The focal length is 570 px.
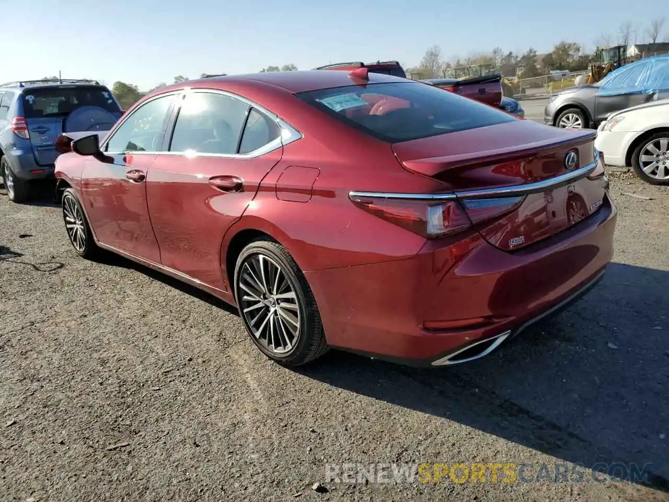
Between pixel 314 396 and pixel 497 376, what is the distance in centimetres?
101

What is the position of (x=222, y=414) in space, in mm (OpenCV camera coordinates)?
(-575, 845, 2938)

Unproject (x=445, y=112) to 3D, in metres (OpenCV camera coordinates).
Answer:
(0.66, -0.82, 3.36)

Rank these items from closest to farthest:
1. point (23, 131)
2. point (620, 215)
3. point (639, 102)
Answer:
point (620, 215)
point (23, 131)
point (639, 102)

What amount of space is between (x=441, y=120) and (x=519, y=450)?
5.82 ft

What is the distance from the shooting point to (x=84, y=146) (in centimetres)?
469

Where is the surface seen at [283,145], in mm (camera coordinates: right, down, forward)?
(-282, -579, 3117)

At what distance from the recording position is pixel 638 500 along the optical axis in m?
2.21

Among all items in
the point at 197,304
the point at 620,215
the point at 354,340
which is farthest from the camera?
the point at 620,215

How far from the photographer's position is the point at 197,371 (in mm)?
3398

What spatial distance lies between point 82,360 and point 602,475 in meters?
2.99

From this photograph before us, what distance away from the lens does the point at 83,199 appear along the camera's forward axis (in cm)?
517

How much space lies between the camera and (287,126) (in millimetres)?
3125

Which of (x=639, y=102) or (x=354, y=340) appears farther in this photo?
(x=639, y=102)

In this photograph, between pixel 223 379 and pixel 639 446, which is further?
pixel 223 379

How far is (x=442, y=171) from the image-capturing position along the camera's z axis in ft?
8.00

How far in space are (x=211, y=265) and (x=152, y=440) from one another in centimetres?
122

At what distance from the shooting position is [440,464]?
249 cm

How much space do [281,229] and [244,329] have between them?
1.22m

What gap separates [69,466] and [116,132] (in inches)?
118

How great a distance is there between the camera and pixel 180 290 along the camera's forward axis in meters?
4.74

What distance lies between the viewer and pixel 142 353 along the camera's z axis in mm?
3658

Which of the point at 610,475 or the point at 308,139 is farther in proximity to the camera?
the point at 308,139
